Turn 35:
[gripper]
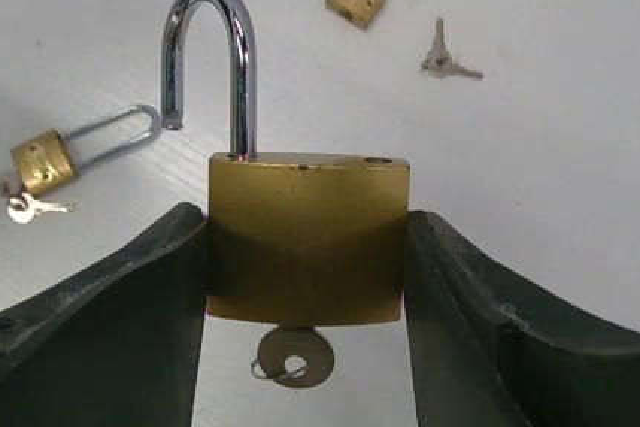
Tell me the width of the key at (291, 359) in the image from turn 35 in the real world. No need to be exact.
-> 2 centimeters.
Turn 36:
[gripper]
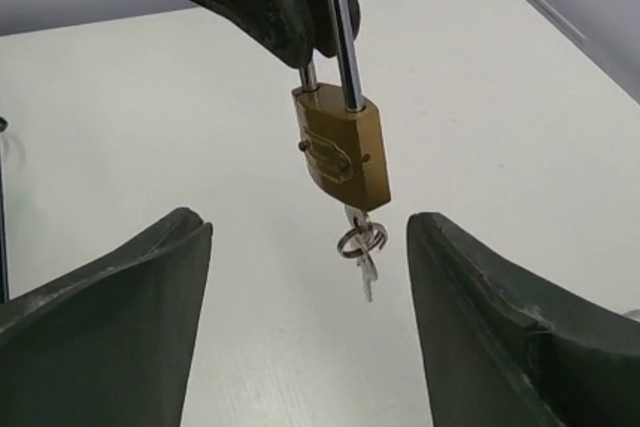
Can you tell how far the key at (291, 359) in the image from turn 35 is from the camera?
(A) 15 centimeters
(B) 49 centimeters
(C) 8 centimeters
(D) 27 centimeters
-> A
